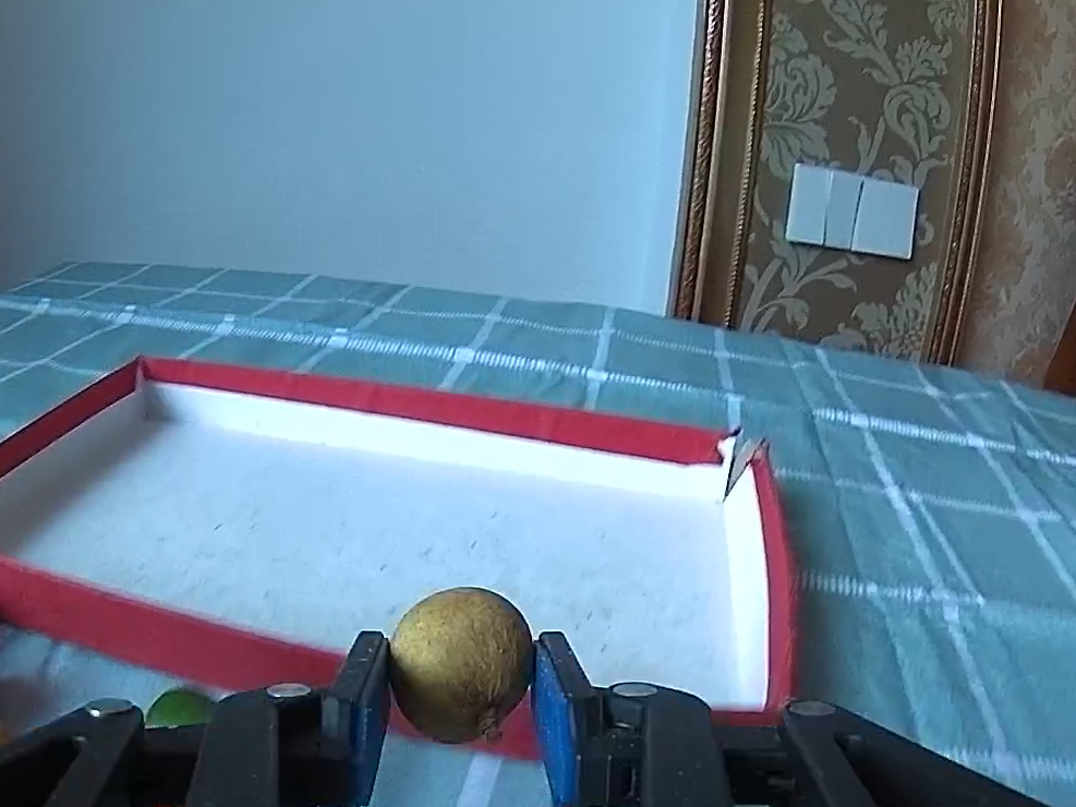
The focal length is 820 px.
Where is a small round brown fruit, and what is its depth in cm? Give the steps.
Pixel: (458, 648)
Edges: (461, 588), (461, 742)
Size in pixels = 742 - 588 = 154 px
Actual size: about 2.7 cm
Distance from the camera = focal length * actual size / size in pixels = 820 * 2.7 / 154 = 14.4 cm
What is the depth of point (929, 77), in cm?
77.0
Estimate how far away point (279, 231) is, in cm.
91.9
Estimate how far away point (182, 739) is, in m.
0.089
